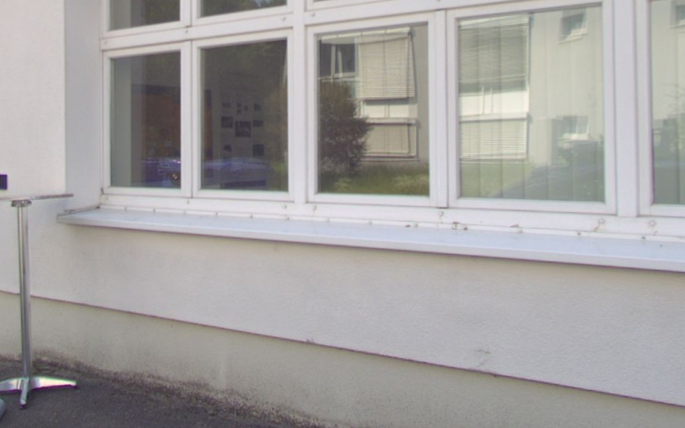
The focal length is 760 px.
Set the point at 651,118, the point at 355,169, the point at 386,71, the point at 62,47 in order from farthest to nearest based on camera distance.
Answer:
1. the point at 386,71
2. the point at 355,169
3. the point at 62,47
4. the point at 651,118

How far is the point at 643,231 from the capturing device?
3419 millimetres

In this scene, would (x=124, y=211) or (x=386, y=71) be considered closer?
(x=124, y=211)

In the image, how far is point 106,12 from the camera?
480cm

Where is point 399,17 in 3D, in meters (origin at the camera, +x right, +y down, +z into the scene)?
(0.28, -0.96, 3.82)

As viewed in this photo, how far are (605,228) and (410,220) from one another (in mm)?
870

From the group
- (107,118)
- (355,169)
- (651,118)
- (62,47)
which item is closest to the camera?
(651,118)

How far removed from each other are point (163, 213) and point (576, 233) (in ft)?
7.75

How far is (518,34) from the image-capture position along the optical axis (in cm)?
387

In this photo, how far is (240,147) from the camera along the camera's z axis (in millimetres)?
7683

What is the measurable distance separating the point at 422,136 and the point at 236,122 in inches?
165

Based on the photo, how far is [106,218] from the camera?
4.86 m

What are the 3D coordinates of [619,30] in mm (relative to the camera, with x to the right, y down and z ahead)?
(1162, -764, 3380)

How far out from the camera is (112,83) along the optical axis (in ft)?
16.0

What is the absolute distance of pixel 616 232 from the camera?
344cm

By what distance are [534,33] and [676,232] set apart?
3.65 feet

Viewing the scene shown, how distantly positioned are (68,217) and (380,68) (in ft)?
17.7

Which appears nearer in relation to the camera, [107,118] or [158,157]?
[107,118]

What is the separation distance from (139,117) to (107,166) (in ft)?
1.56

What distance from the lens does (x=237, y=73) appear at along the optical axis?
7.63 metres

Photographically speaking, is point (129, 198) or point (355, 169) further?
point (355, 169)

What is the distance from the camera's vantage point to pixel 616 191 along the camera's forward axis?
3.80 m

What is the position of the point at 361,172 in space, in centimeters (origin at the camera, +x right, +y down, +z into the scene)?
(19, -47, 884)
